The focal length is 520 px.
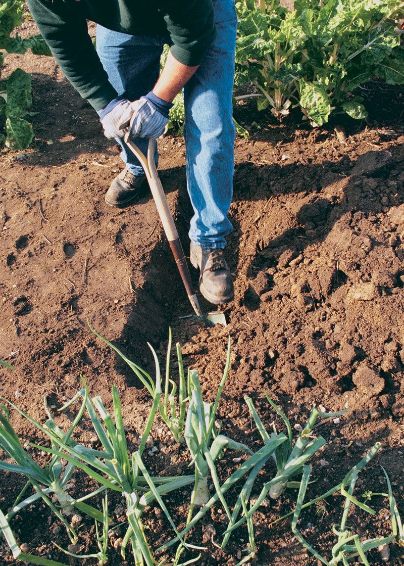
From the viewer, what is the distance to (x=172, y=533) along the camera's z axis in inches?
74.1

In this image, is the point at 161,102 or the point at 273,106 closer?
the point at 161,102

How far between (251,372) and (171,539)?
834 mm

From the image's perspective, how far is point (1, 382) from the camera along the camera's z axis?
2389 millimetres

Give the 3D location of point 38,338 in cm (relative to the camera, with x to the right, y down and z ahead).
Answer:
(-80, 27, 254)

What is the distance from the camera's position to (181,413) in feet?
5.98

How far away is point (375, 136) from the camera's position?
338cm

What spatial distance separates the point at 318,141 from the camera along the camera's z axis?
3.45 metres

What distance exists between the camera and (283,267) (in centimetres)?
285

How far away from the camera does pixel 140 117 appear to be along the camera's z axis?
7.99 feet

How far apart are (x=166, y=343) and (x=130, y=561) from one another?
1091 mm

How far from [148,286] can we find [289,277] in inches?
30.3

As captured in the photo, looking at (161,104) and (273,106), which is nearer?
(161,104)

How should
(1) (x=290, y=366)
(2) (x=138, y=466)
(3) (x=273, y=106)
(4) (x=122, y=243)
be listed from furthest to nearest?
(3) (x=273, y=106) > (4) (x=122, y=243) > (1) (x=290, y=366) > (2) (x=138, y=466)

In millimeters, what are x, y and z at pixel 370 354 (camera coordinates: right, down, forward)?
(780, 328, 2385)

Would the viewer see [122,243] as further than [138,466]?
Yes

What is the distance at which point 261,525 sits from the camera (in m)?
1.88

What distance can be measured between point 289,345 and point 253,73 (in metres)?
1.88

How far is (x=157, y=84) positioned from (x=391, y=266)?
1466mm

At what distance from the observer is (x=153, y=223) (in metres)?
3.10

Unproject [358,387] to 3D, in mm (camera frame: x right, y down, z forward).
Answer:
(688, 459, 2275)

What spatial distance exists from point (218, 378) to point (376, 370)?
2.34ft

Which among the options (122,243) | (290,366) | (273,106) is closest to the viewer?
(290,366)
